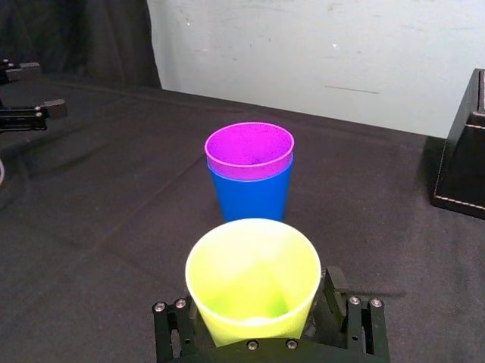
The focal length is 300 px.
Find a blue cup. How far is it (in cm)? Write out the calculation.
Location: (260, 198)
Opposite edges: (217, 195), (287, 188)
Span in pixels = sqrt((287 - 217)**2 + (195 - 188)**2) = 70 px
Real span ~ 5.2 cm
Depth = focal length * real span / span in pixels = 300 * 5.2 / 70 = 22.3 cm
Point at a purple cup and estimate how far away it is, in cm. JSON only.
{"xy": [246, 150], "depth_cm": 24.8}
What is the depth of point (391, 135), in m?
0.395
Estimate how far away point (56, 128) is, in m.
0.472
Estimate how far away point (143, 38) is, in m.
0.762
